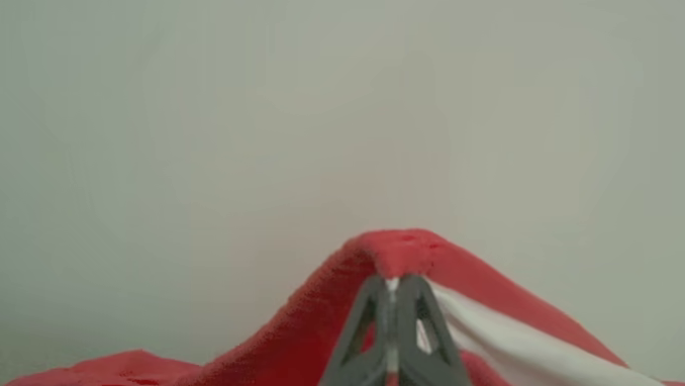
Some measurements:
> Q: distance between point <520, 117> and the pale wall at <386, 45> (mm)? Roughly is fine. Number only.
133
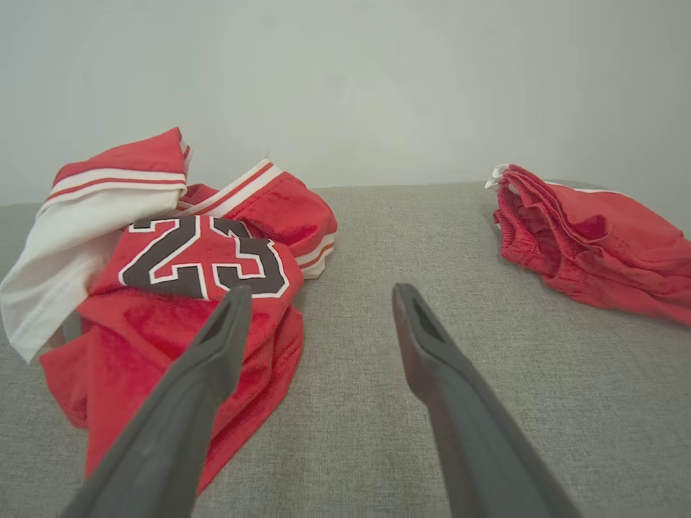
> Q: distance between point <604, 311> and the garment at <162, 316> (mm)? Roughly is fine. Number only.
284
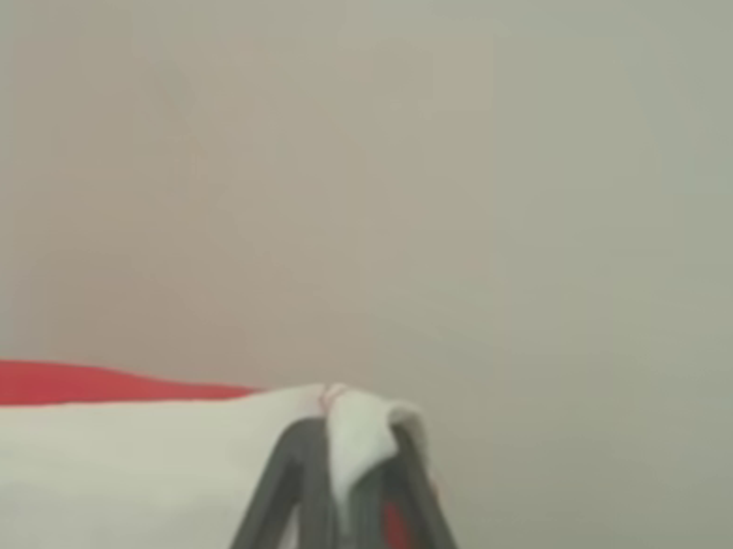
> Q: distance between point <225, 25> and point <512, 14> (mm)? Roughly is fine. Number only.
107
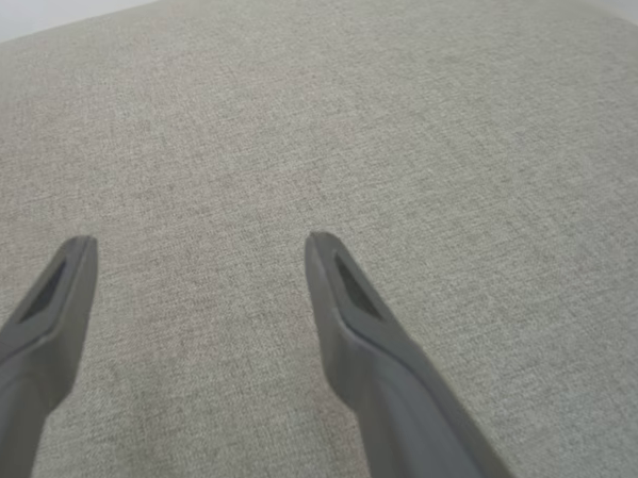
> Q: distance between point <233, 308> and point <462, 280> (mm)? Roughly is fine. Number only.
79
